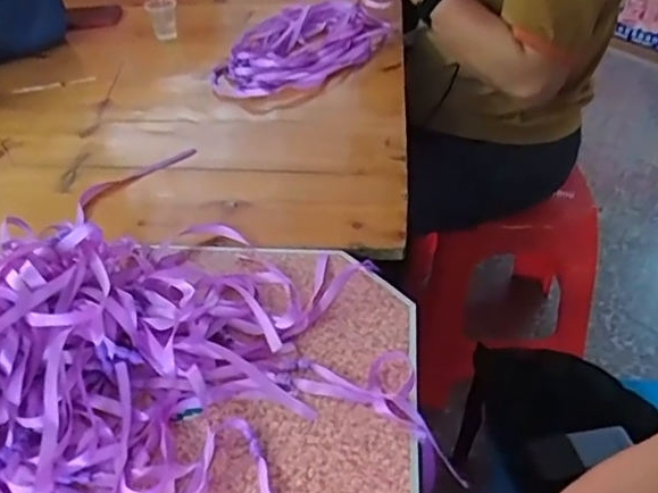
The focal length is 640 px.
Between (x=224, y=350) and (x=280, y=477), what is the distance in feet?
0.363

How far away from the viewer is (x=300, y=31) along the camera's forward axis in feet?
3.357

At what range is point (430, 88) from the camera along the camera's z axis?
3.303 feet

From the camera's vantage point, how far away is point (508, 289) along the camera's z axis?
4.879 feet

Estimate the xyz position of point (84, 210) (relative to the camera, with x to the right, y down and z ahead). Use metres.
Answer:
(-0.268, -0.039, 0.691)

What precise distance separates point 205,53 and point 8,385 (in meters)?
0.786

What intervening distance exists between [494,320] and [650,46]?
1.190 metres

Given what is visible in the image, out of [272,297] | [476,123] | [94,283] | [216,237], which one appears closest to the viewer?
[94,283]

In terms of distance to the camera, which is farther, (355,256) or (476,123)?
(476,123)

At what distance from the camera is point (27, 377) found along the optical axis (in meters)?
0.452

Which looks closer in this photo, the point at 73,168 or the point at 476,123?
the point at 73,168

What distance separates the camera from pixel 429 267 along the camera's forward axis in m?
1.159

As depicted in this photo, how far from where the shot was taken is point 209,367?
0.506m

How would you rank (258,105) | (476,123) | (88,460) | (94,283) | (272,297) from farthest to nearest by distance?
(476,123) → (258,105) → (272,297) → (94,283) → (88,460)

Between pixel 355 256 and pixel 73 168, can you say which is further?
pixel 73 168

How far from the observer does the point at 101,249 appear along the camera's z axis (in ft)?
1.819

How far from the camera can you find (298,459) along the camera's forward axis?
0.452 meters

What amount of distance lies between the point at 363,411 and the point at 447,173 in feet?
2.031

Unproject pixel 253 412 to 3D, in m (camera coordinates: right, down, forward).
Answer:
(-0.057, 0.126, 0.486)

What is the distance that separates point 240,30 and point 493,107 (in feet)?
1.470

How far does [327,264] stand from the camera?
603 millimetres

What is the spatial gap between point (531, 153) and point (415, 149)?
18.0 cm

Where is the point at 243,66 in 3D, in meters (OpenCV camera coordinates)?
(-0.121, -0.255, 0.901)
